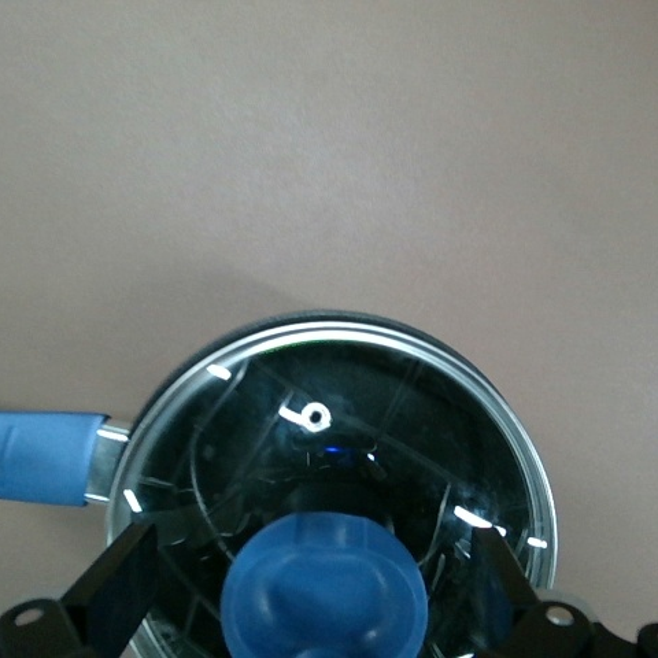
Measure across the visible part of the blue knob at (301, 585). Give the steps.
Physical span ≈ 5.6 cm
Opposite edges: (224, 585), (422, 585)
Span in pixels = 422 - 224 = 198 px
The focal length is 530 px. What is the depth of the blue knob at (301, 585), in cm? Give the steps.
Depth = focal length * physical span / span in pixels = 530 * 5.6 / 198 = 15.0 cm
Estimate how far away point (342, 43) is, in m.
0.272
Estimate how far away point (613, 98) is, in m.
0.279
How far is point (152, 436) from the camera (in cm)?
18.4
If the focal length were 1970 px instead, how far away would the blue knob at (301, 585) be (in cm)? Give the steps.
Depth = focal length * physical span / span in pixels = 1970 * 5.6 / 198 = 55.7 cm
